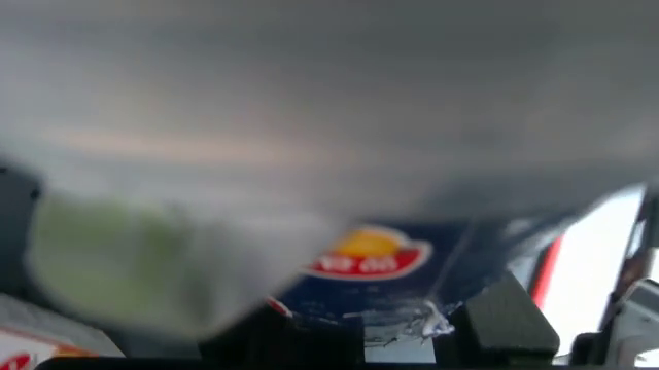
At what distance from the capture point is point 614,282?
41.4cm

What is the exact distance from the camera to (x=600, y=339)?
1.359 ft

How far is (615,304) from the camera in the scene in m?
0.42

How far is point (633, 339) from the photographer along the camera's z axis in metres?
0.40

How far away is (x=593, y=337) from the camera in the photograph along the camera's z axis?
1.370 feet
